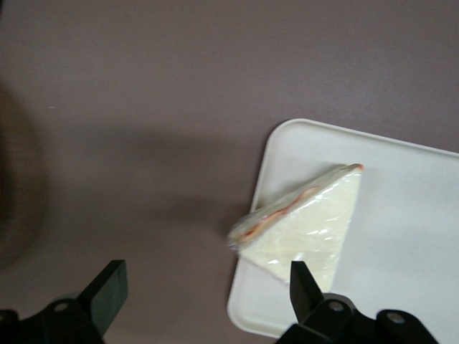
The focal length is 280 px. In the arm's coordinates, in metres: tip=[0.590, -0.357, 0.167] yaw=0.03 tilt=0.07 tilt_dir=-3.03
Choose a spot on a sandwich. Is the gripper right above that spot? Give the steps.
Sandwich: pixel (305, 226)
Where the gripper would land: (230, 196)
Gap right in the picture ~ 0.082 m
Gap up in the picture ~ -0.026 m
Picture right, in the arm's axes = (cos(yaw), sin(yaw)) = (cos(0.03), sin(0.03)) = (1.000, 0.030)
Picture up, in the arm's axes = (-sin(yaw), cos(yaw)) = (-0.030, 1.000)
Move = gap right * picture right + gap up * picture up = 0.082 * (1.000, 0.030) + (-0.026) * (-0.030, 1.000) = (0.083, -0.024) m
Target = tip + move = (0.590, -0.357) + (0.083, -0.024) = (0.673, -0.381) m
Distance to move = sqrt(0.083**2 + (-0.024)**2) = 0.086 m
Lined up (within 0.02 m)? 0.086 >= 0.02, so no
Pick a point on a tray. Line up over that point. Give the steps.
Tray: pixel (402, 237)
Where the gripper would land: (230, 196)
Gap right in the picture ~ 0.200 m
Gap up in the picture ~ -0.049 m
Picture right, in the arm's axes = (cos(yaw), sin(yaw)) = (cos(0.03), sin(0.03)) = (1.000, 0.030)
Picture up, in the arm's axes = (-sin(yaw), cos(yaw)) = (-0.030, 1.000)
Move = gap right * picture right + gap up * picture up = 0.200 * (1.000, 0.030) + (-0.049) * (-0.030, 1.000) = (0.201, -0.043) m
Target = tip + move = (0.590, -0.357) + (0.201, -0.043) = (0.791, -0.400) m
Distance to move = sqrt(0.201**2 + (-0.043)**2) = 0.206 m
Lined up already (within 0.02 m)? 0.206 >= 0.02, so no
